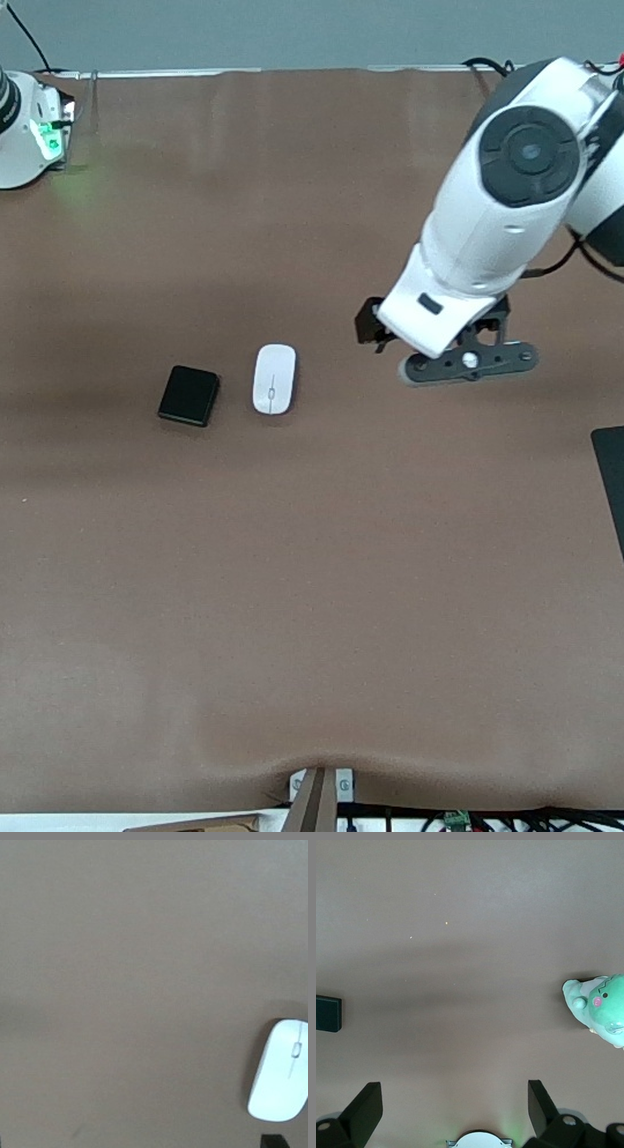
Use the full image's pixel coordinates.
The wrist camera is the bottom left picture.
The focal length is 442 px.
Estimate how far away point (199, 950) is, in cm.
42.5
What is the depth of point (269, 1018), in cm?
44.7
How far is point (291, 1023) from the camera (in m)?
0.434
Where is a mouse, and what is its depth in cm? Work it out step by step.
Location: (288, 1067)
Endpoints: (271, 1120), (302, 1021)
Span in the image = sqrt((302 - 271)^2 + (1120 - 1021)^2) = 104 px
True span ≈ 11.1 cm
Depth = focal length * true span / span in the image = 442 * 11.1 / 104 = 47.2 cm
